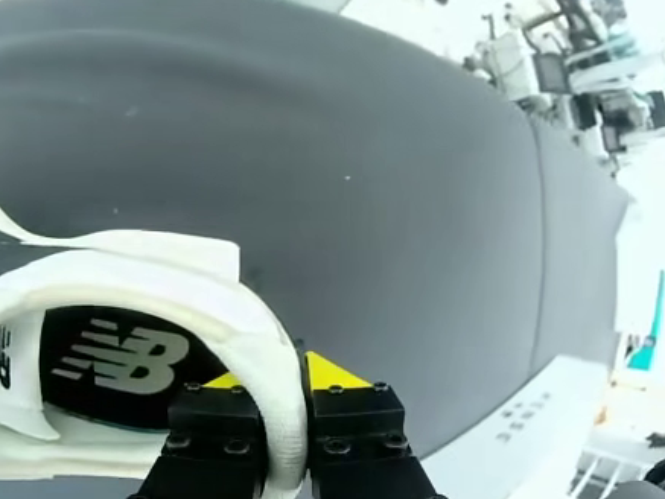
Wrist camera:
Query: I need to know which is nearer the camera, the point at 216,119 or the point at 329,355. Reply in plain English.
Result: Between the point at 216,119 and the point at 329,355, the one more in the foreground is the point at 216,119.
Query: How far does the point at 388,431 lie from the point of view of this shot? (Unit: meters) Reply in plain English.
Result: The point at 388,431 sits 0.08 meters from the camera.
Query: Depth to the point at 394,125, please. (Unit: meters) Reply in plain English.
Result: From the viewpoint of this photo, the point at 394,125 is 0.24 meters away.
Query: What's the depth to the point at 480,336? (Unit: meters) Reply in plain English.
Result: From where the picture was taken, the point at 480,336 is about 0.30 meters away.
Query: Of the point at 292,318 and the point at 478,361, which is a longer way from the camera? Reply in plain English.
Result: Of the point at 292,318 and the point at 478,361, the more distant from the viewpoint is the point at 478,361.
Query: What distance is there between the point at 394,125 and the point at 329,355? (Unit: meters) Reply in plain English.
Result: The Euclidean distance from the point at 394,125 to the point at 329,355 measures 0.18 meters.
